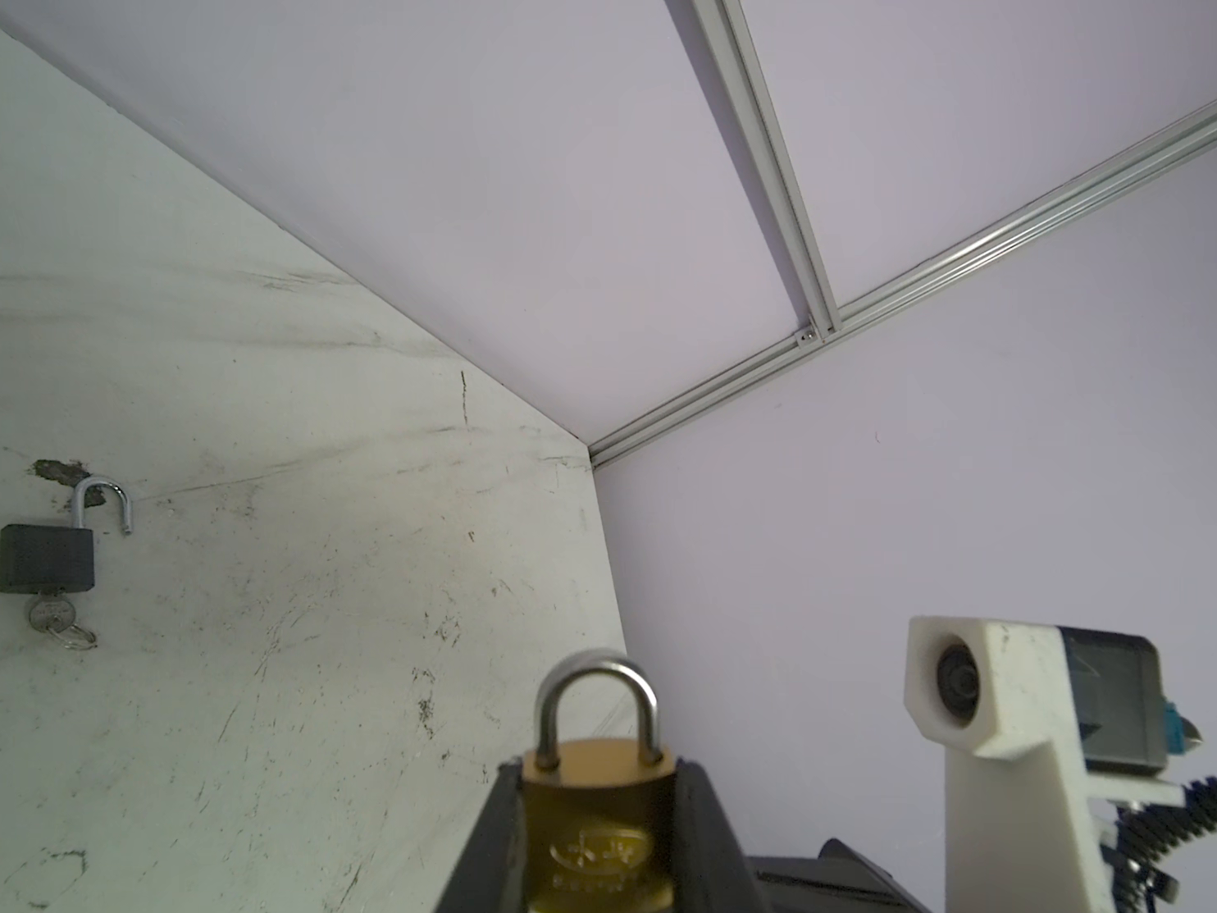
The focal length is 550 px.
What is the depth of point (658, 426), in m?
0.87
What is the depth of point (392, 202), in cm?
51.2
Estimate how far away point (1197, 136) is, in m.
0.60
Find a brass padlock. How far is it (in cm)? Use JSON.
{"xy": [594, 784], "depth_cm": 8.3}
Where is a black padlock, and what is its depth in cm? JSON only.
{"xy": [47, 555], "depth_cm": 26.0}
